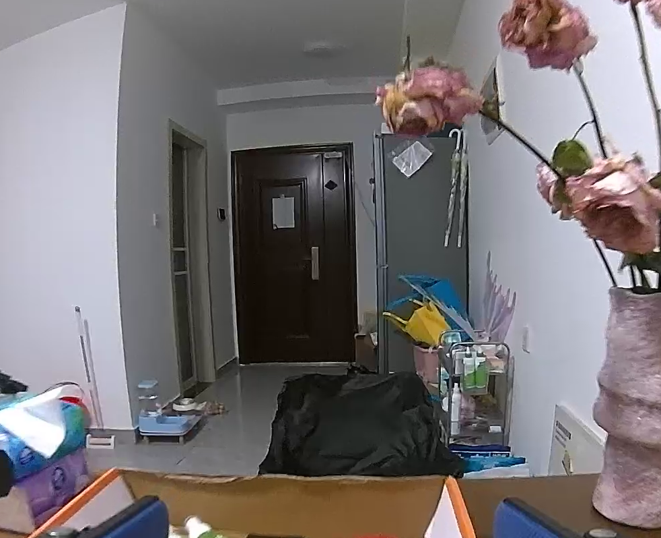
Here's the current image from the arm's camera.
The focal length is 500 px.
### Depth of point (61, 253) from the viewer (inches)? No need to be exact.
105

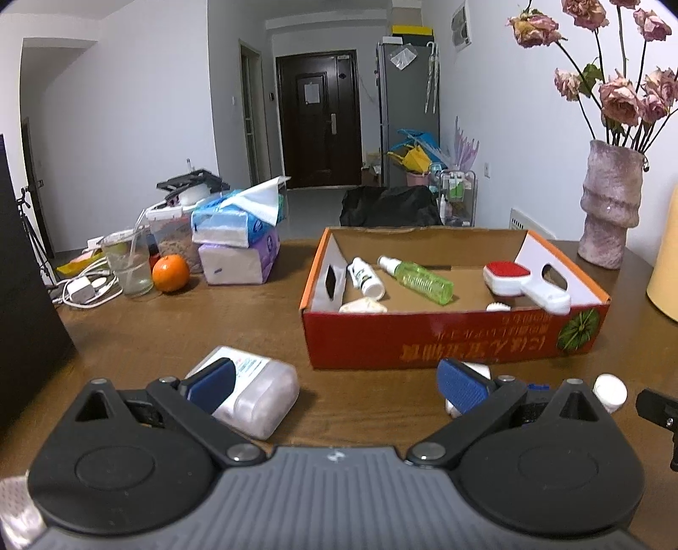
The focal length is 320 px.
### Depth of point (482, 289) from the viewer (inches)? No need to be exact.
17

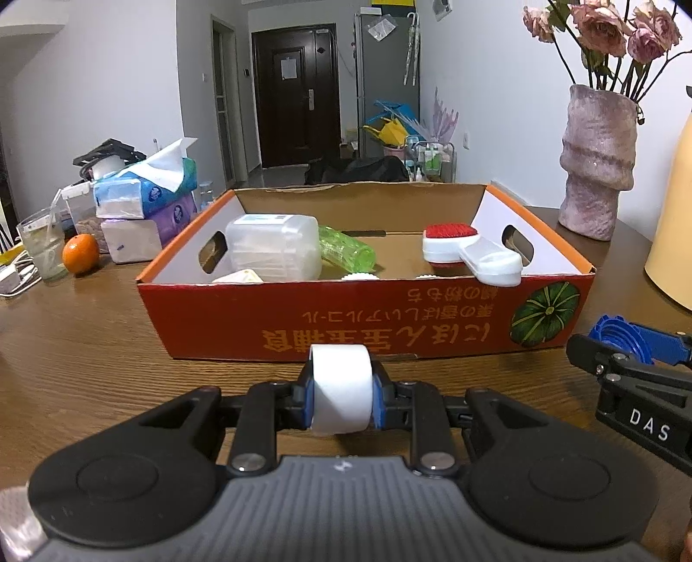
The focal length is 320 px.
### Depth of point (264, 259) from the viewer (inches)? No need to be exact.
11

